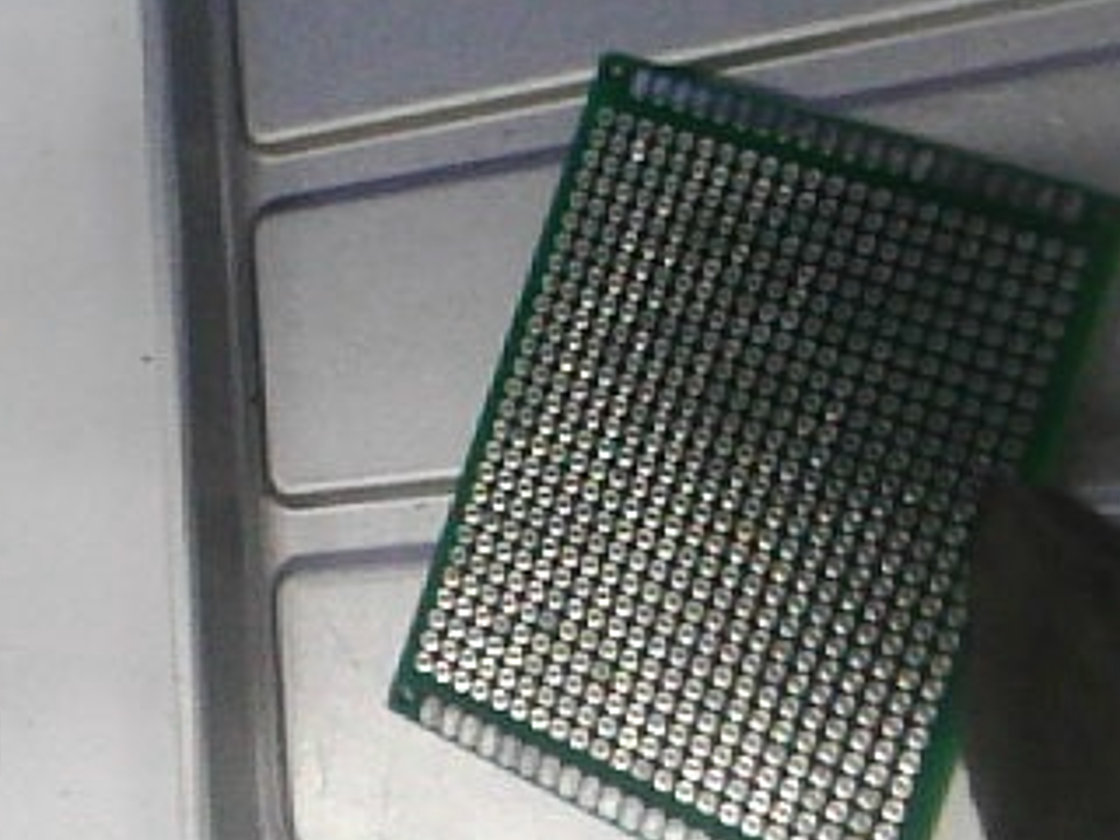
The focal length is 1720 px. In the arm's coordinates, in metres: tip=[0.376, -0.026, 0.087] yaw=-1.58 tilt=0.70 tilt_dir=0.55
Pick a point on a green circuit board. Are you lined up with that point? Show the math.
Green circuit board: at (803, 327)
Spot straight below the gripper: (776, 597)
Gap right in the picture ≈ 0.005 m
Gap up in the picture ≈ 0.029 m
Picture right, in the arm's axes = (cos(yaw), sin(yaw)) = (cos(-1.58), sin(-1.58)) = (-0.009, -1.000)
Picture up, in the arm's axes = (-sin(yaw), cos(yaw)) = (1.000, -0.009)
Move = gap right * picture right + gap up * picture up = 0.005 * (-0.009, -1.000) + 0.029 * (1.000, -0.009) = (0.029, -0.005) m
New position = tip + move = (0.376, -0.026) + (0.029, -0.005) = (0.405, -0.031) m
Distance to move = sqrt(0.029^2 + (-0.005)^2) = 0.029 m
Lined up (within 0.02 m)? 0.029 >= 0.02, so no
